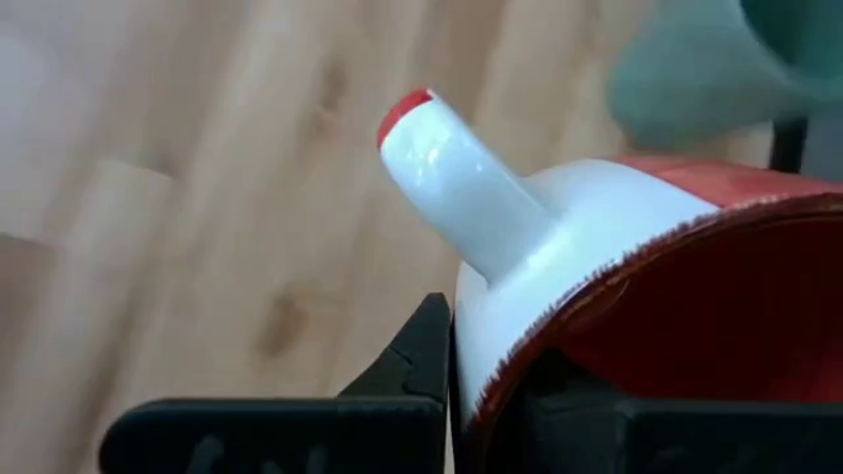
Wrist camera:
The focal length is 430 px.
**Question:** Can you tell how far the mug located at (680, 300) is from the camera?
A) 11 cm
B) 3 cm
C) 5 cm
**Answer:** A) 11 cm

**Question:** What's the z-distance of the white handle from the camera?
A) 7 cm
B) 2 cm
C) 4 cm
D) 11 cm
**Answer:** A) 7 cm

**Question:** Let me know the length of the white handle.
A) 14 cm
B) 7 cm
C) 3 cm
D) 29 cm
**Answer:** C) 3 cm

